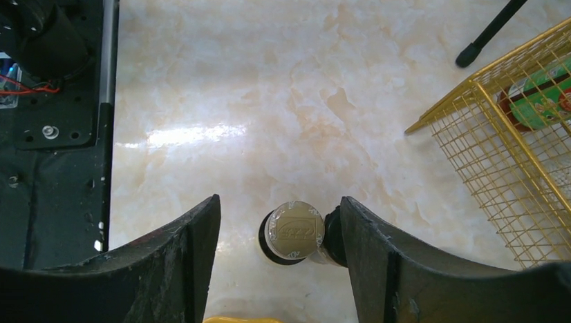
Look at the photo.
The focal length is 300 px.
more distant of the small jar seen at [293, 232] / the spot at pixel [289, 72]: The spot at pixel [289, 72]
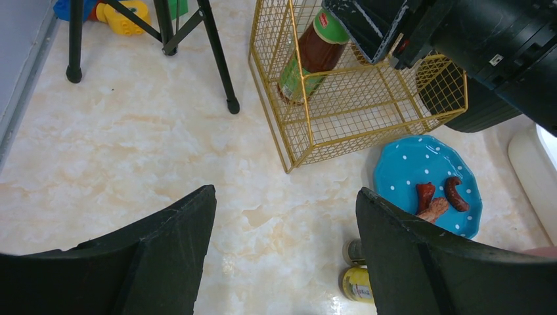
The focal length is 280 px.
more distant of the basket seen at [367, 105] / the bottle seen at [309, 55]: The basket
